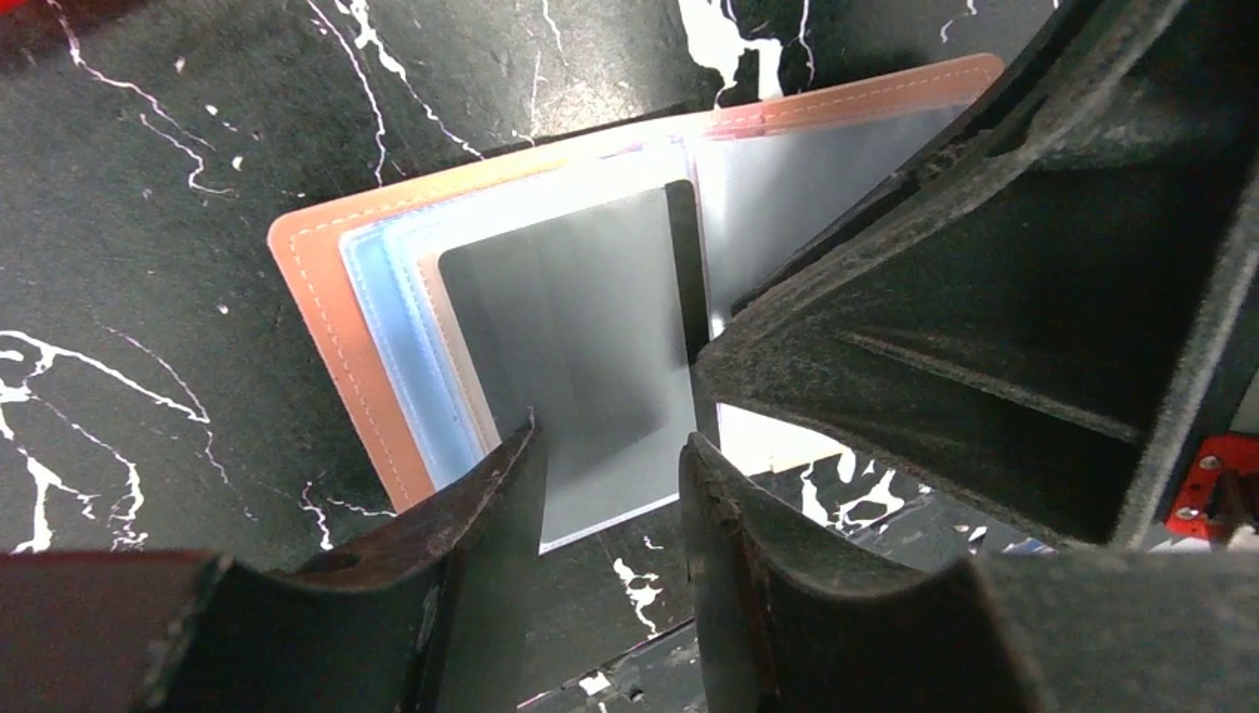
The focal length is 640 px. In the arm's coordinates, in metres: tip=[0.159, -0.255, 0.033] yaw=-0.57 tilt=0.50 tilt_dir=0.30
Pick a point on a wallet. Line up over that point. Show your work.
Wallet: pixel (517, 285)
Where the gripper would land: (599, 424)
Gap right in the image ≈ -0.017 m
Gap up in the image ≈ 0.038 m
Image right, in the arm's axes = (cos(yaw), sin(yaw)) = (cos(-0.57), sin(-0.57)) = (0.842, -0.540)
Image up, in the arm's axes = (-sin(yaw), cos(yaw)) = (0.540, 0.842)
Move = gap right × image right + gap up × image up = -0.017 × (0.842, -0.540) + 0.038 × (0.540, 0.842) = (0.006, 0.041) m
Target = tip + move = (0.159, -0.255) + (0.006, 0.041) = (0.165, -0.214) m
Distance to move = √(0.006² + 0.041²) = 0.041 m
Lined up to begin with (within 0.02 m)? 0.041 ≥ 0.02, so no
